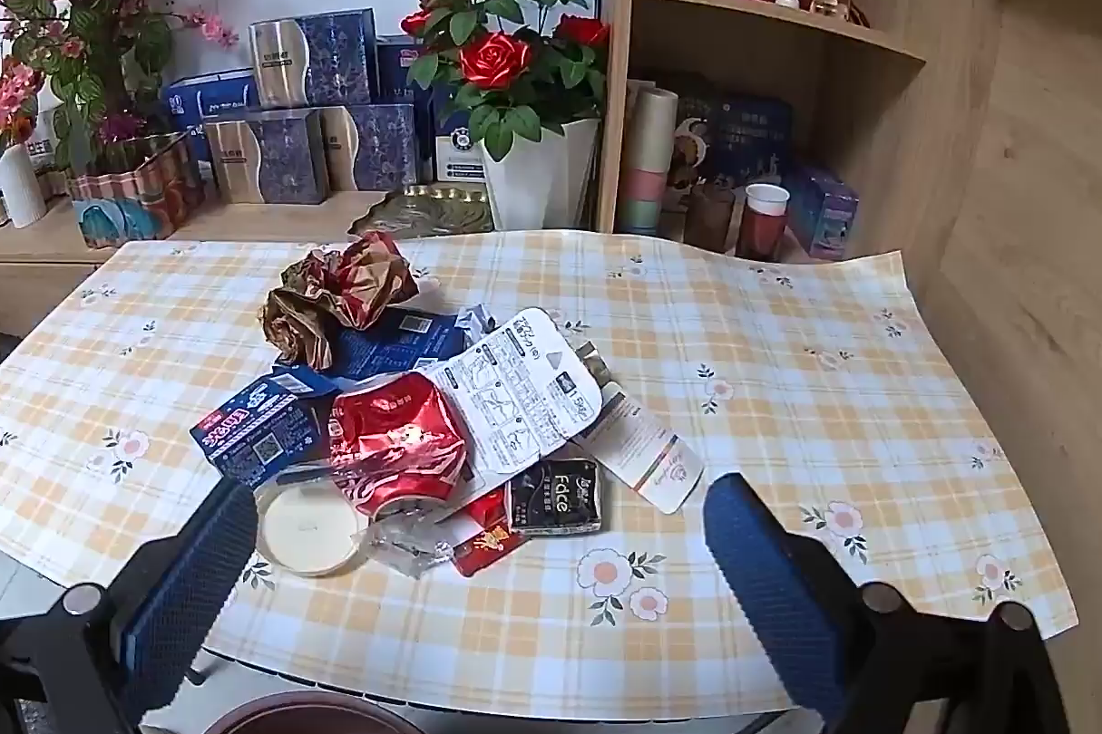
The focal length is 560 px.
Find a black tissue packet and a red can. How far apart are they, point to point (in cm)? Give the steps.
Black tissue packet: at (554, 497), depth ≈ 37.5 cm
Red can: at (398, 444), depth ≈ 37.7 cm
Difference in the image plane ≈ 11.4 cm
Depth difference = 37.7 - 37.5 = 0.2 cm
Total distance = sqrt(difference in the image plane^2 + depth difference^2) = sqrt(11.4^2 + 0.2^2) = 11.4 cm
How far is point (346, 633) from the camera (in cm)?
32.0
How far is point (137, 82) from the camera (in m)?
0.993
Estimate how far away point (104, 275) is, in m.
0.702
